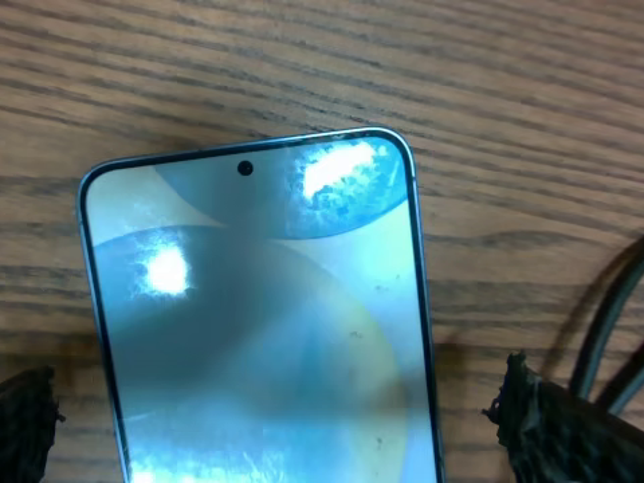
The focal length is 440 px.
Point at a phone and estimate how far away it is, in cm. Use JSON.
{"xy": [252, 236], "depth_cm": 9.7}
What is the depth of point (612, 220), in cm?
11.2
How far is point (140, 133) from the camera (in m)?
0.102
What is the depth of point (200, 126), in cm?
10.3
